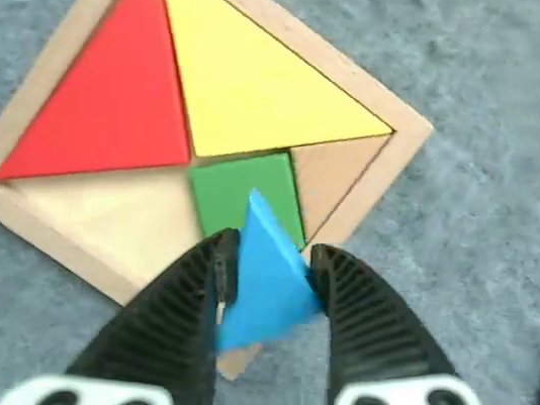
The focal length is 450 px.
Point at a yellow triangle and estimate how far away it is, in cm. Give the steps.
Pixel: (246, 83)
Edge pixels: (193, 151), (278, 40)
Apparent span = sqrt((278 - 193)^2 + (151 - 40)^2) = 140 px
True span: about 4.7 cm
Depth = focal length * true span / apparent span = 450 * 4.7 / 140 = 15.1 cm
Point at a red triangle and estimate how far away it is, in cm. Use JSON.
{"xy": [116, 102], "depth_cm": 15.4}
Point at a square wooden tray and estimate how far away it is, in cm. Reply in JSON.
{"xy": [396, 114], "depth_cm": 15.7}
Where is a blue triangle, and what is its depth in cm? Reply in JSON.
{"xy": [263, 285], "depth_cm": 12.0}
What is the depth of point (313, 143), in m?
0.16
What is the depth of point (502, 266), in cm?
17.3
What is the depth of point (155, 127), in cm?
15.5
